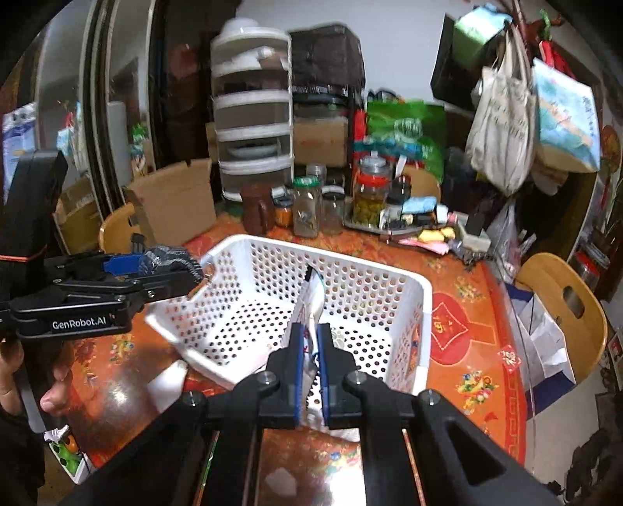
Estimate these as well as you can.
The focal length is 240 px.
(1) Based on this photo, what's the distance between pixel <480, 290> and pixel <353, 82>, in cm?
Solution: about 97.0 centimeters
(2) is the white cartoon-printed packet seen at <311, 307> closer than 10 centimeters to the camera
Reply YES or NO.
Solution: NO
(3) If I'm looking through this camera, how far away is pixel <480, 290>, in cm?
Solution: about 44.5 centimeters
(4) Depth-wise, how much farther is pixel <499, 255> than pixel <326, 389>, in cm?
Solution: about 53.1 centimeters
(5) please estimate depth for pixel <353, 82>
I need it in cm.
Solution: about 81.6 centimeters
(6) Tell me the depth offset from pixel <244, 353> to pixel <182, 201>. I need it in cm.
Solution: about 22.3 centimeters
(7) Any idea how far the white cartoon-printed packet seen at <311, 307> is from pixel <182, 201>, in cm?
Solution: about 57.4 centimeters
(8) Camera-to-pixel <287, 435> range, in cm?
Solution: about 24.2 centimeters
